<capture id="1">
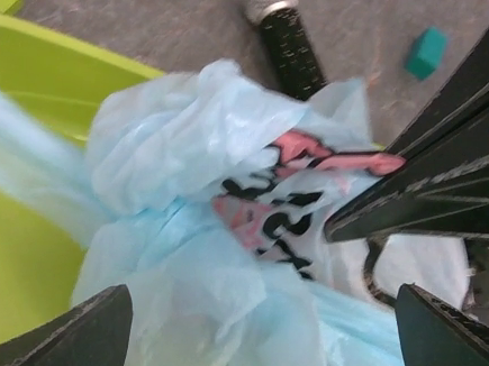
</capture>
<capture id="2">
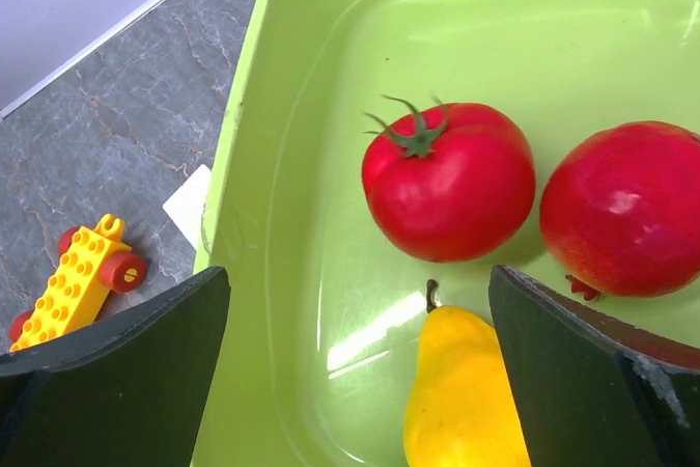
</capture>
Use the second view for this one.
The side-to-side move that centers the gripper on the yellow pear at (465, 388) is 4.2cm right.
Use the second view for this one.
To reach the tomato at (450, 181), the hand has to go right.
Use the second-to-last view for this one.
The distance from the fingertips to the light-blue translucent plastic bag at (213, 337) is 3.8cm.
